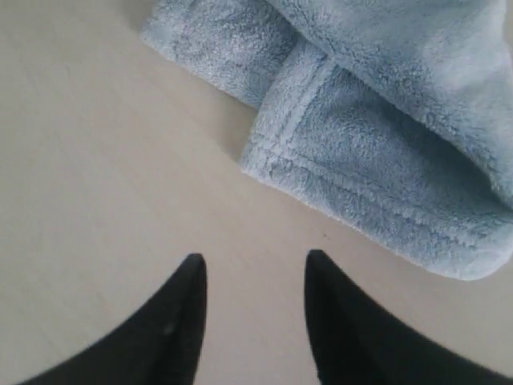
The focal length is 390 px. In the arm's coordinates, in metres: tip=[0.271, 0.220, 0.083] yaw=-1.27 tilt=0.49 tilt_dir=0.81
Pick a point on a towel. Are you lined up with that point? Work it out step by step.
Towel: pixel (381, 99)
Where the gripper would land: (292, 251)
Gap right in the image: about 0.042 m
Gap up in the image: about 0.073 m
Image right, in the arm's axes = (cos(yaw), sin(yaw)) = (cos(-1.27), sin(-1.27)) = (0.296, -0.955)
Image up, in the arm's axes = (-sin(yaw), cos(yaw)) = (0.955, 0.296)
Move = gap right * image right + gap up * image up = 0.042 * (0.296, -0.955) + 0.073 * (0.955, 0.296) = (0.082, -0.019) m
Goal = tip + move = (0.271, 0.220) + (0.082, -0.019) = (0.353, 0.201) m
Length of the move = sqrt(0.082^2 + (-0.019)^2) = 0.084 m
Lined up (within 0.02 m)? 0.084 >= 0.02, so no
